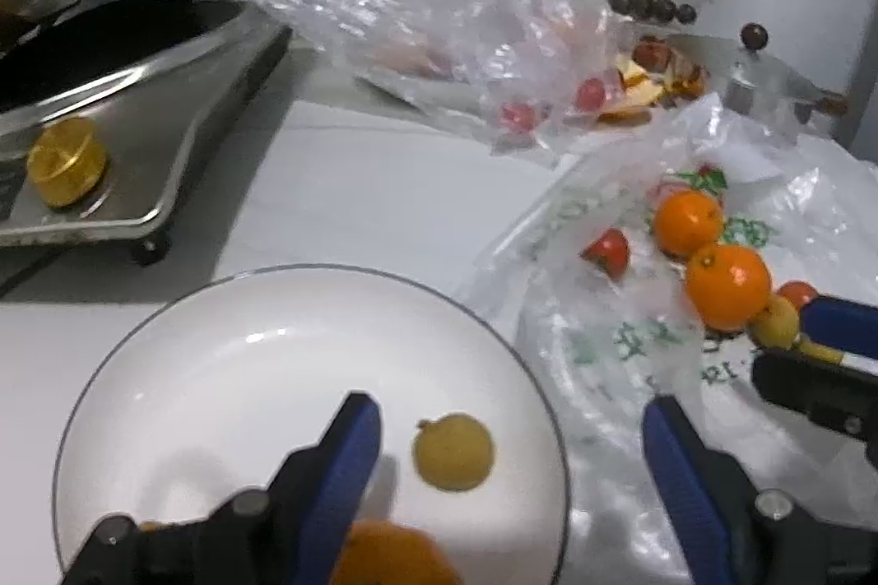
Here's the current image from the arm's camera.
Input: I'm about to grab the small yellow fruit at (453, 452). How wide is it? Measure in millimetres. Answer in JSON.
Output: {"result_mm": 27}
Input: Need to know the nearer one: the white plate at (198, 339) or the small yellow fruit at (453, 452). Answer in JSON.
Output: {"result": "small yellow fruit"}
